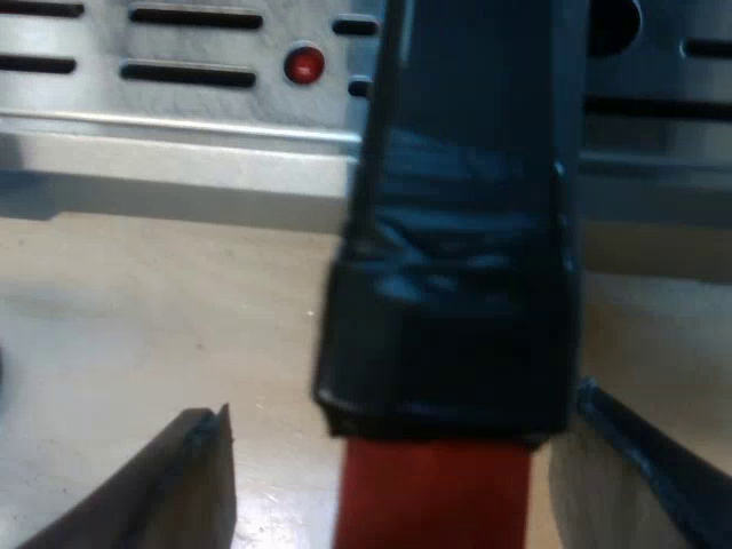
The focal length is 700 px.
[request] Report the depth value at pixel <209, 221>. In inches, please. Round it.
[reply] 8 in
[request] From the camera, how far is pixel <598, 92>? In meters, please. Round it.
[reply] 0.17 m
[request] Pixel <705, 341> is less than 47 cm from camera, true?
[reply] yep
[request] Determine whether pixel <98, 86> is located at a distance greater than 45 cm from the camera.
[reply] nope
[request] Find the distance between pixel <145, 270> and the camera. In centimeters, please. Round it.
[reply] 24 cm
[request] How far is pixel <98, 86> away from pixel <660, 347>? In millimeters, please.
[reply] 183 mm
